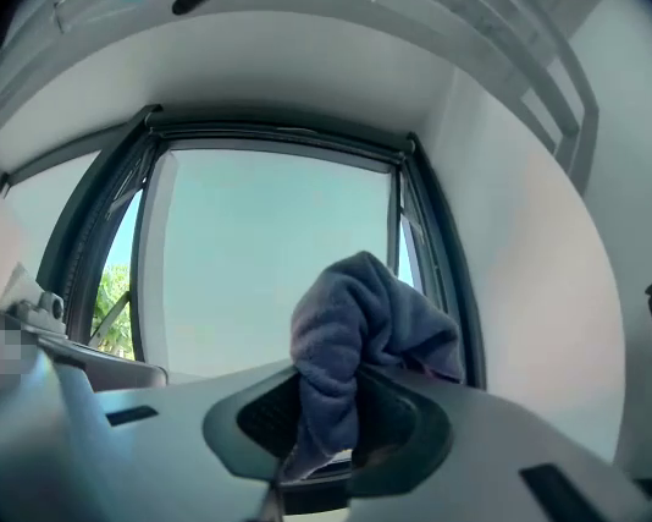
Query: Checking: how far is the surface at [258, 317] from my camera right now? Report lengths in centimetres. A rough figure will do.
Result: About 50 centimetres from the camera.
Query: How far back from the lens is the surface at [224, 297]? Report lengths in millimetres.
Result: About 486 millimetres from the camera.
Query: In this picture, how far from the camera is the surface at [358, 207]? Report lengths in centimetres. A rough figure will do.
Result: Maybe 59 centimetres.
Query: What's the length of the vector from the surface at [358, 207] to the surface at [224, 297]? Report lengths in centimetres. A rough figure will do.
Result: 50 centimetres or so.
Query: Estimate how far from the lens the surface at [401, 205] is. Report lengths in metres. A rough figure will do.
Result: I'd say 0.57 metres.
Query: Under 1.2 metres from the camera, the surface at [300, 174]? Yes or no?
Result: Yes.
